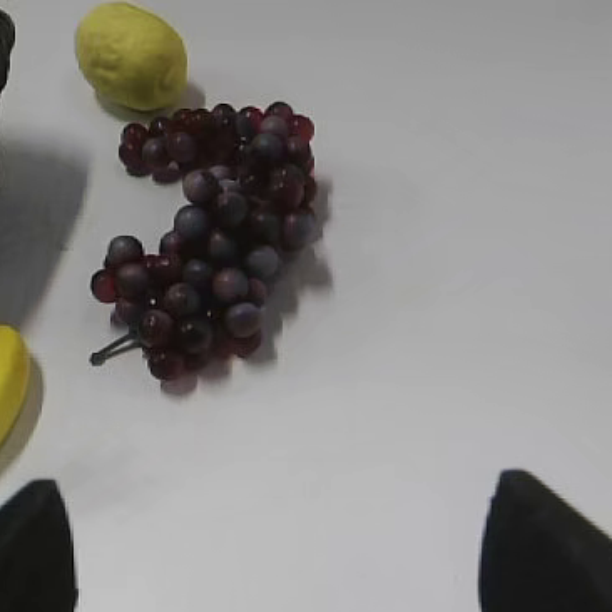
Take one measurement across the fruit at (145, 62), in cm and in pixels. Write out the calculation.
Actual span ≈ 7.7 cm
Opposite edges: (76, 33), (186, 80)
Span in pixels = √((186 - 76)² + (80 - 33)²) = 120 px
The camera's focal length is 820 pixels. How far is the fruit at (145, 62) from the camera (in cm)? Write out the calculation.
Distance = focal length · actual span / span in pixels = 820 · 7.7 / 120 = 52.6 cm
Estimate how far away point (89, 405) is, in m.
0.421
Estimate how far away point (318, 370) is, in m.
0.430
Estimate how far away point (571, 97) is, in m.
0.574
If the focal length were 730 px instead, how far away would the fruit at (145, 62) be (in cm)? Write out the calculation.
Distance = focal length · actual span / span in pixels = 730 · 7.7 / 120 = 46.8 cm
